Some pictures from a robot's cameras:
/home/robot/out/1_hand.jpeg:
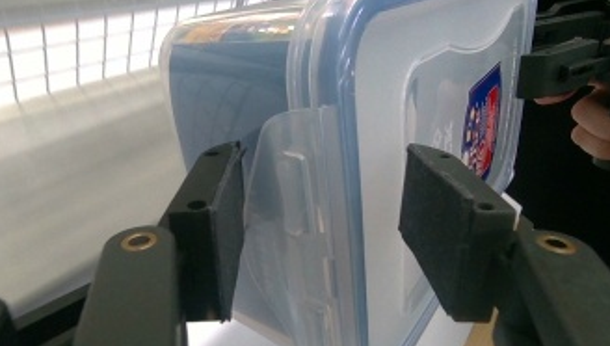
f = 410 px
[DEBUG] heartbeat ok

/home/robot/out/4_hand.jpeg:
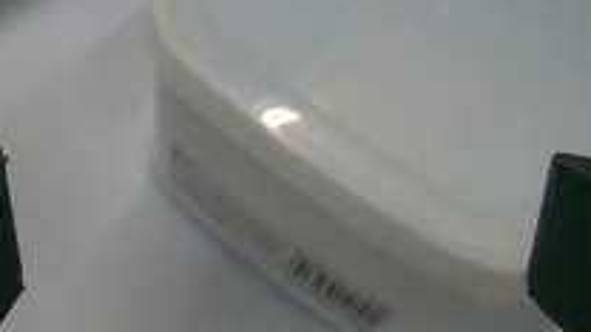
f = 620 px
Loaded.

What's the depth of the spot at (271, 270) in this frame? 17.2cm
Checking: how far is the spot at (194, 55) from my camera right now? 12.7cm
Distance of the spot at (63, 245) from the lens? 16.7cm
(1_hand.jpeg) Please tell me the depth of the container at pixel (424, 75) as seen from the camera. 15.3cm
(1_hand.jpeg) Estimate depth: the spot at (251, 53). 11.8cm
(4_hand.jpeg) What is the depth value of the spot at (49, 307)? 15.6cm
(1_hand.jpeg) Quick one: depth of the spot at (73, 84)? 35.4cm
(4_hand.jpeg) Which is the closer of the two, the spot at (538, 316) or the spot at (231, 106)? the spot at (231, 106)
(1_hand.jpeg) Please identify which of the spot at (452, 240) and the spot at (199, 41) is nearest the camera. the spot at (452, 240)
